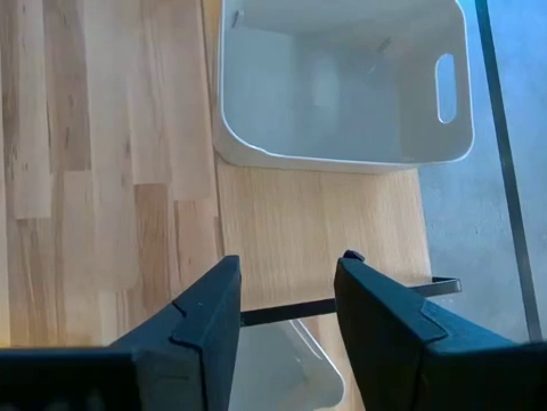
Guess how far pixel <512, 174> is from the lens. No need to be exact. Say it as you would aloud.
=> One thousand seven hundred fifty-six millimetres
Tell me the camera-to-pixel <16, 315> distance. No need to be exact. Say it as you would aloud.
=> Three hundred seventy-one millimetres
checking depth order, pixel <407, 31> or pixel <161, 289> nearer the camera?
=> Pixel <407, 31>
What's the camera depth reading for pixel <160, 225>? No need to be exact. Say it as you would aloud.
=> Four hundred twenty-nine millimetres
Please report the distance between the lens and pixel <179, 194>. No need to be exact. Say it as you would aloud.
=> Four hundred forty millimetres
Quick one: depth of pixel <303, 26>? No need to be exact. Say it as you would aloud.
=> Three hundred thirty-five millimetres
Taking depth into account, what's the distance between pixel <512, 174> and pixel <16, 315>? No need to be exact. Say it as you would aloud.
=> One thousand nine hundred sixty-six millimetres
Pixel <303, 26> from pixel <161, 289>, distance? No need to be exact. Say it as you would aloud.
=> Three hundred fifteen millimetres
